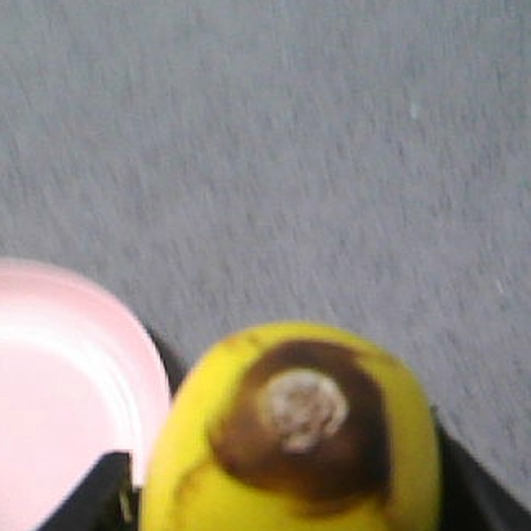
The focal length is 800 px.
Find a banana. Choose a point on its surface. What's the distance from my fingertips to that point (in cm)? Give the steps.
Where the fingertips would meet: pixel (286, 507), depth ≈ 11.7 cm
Banana: pixel (291, 497), depth ≈ 8.4 cm
Ahead = object depth − fingertip depth = 8.4 − 11.7 = -3.3 cm
Right of the fingertips ≈ 0.0 cm
Down from the fingertips ≈ -1.0 cm
Straight-line distance = √(ahead² + right² + down²) = √((-3.3)² + 0.0² + (-1.0)²) = 3.4 cm
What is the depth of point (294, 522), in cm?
8.3
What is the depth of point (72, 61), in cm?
51.9
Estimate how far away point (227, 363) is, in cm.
9.4
